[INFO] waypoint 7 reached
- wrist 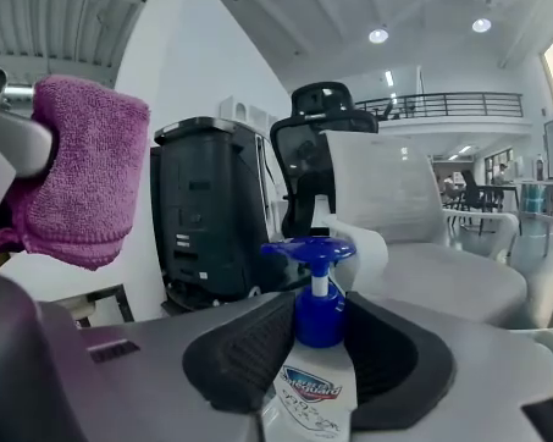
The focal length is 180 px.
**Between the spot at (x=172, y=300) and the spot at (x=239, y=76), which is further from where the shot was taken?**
The spot at (x=239, y=76).

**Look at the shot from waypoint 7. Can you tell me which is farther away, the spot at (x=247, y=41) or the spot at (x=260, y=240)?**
The spot at (x=247, y=41).

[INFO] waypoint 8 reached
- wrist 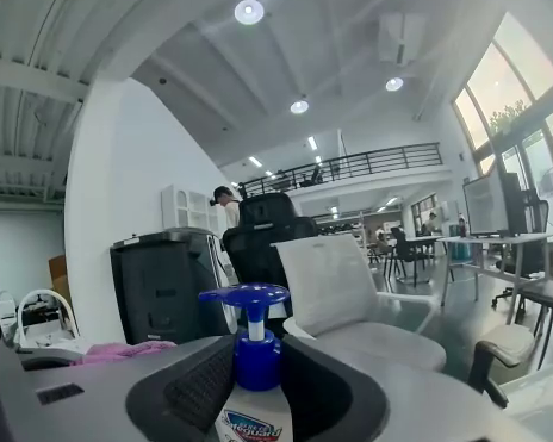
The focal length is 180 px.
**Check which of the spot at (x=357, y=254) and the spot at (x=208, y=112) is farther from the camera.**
The spot at (x=208, y=112).

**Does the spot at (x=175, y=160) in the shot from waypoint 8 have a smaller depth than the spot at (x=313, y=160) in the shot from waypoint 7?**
No.

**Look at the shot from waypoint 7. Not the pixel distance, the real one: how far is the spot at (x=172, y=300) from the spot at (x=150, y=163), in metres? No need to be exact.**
0.82m.

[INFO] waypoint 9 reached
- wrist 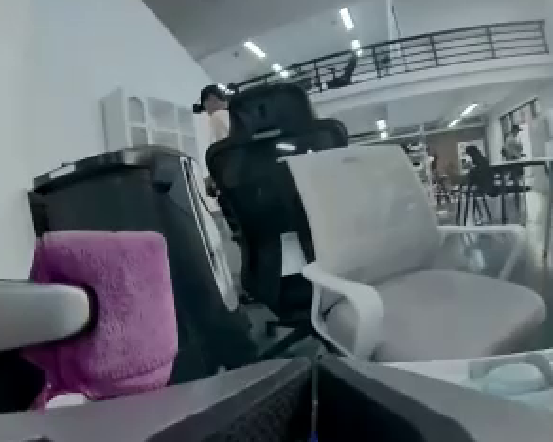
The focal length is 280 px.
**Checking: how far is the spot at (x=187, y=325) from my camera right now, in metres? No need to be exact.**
1.01m.

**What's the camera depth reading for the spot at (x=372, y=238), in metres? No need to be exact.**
0.82m.

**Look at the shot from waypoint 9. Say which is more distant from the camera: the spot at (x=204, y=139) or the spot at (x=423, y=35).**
The spot at (x=423, y=35).

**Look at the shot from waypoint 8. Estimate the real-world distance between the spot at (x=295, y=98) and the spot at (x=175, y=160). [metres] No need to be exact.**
4.31m.

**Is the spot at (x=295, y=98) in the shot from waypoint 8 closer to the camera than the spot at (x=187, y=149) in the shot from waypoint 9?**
No.

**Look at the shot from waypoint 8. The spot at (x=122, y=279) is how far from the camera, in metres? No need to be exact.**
0.83m.

